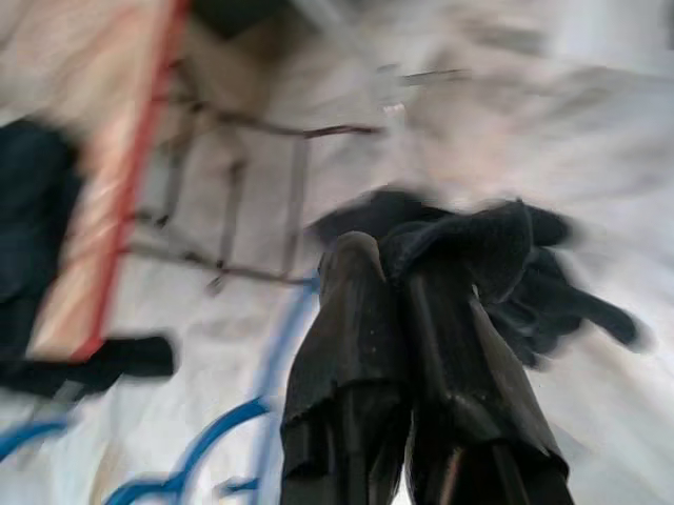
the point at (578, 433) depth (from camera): 75 cm.
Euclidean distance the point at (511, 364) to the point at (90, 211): 54 cm.
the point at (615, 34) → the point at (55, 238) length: 105 cm.
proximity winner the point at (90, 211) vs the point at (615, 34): The point at (90, 211).
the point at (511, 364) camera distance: 6 cm.
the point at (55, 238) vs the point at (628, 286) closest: The point at (55, 238).
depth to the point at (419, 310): 6 cm.
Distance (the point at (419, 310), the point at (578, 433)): 86 cm.
